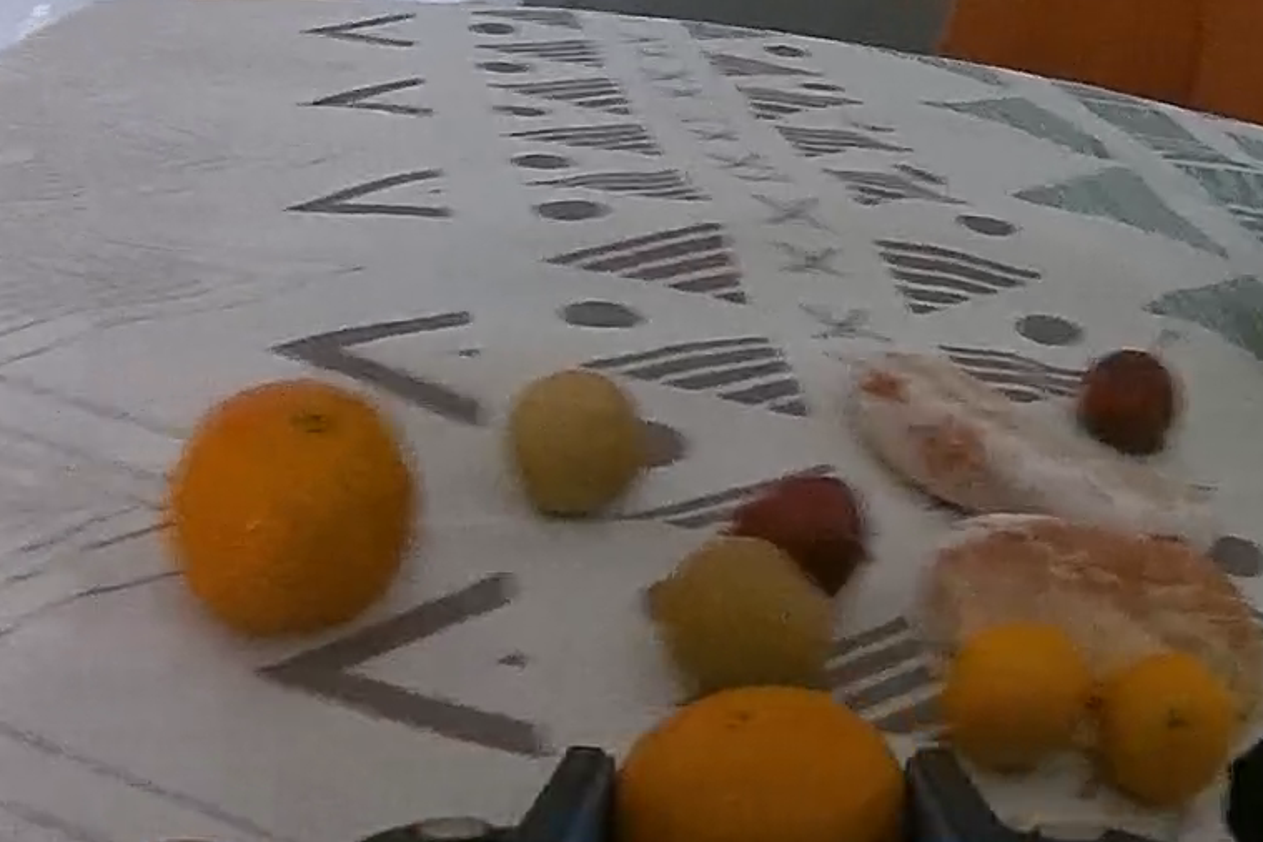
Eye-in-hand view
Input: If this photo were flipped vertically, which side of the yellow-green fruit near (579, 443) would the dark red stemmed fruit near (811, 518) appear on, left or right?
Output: Right
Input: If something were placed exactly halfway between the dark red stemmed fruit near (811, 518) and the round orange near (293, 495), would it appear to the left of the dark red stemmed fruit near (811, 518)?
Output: Yes
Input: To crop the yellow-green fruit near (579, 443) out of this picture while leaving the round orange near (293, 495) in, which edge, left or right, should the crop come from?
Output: Right
